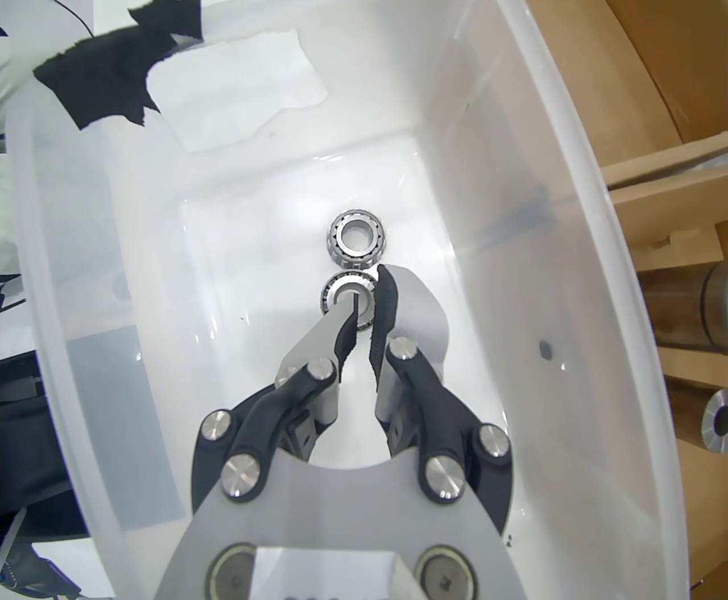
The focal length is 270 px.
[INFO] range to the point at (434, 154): 0.173 m.
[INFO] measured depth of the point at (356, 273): 0.171 m.
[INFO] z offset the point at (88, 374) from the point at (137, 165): 0.026 m.
